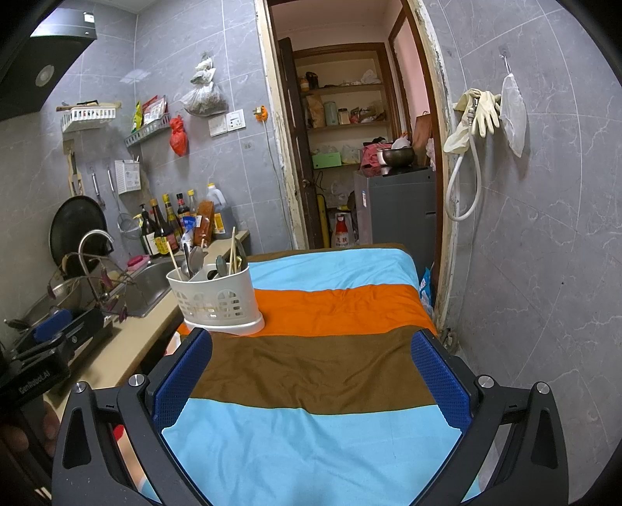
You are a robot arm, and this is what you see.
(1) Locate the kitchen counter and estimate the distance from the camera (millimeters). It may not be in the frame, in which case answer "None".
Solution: (x=127, y=346), 413mm
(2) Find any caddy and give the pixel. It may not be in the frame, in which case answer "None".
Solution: (x=218, y=301)
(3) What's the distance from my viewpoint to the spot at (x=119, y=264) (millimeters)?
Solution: 838
